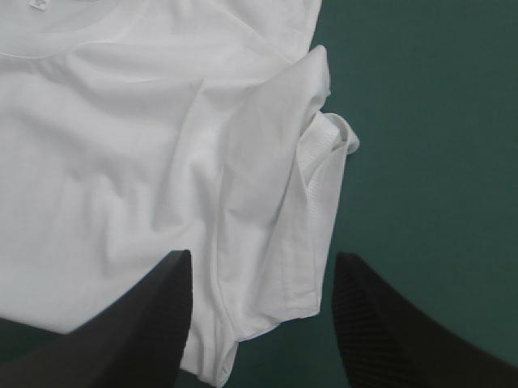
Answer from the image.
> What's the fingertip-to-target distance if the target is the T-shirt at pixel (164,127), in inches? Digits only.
9.0
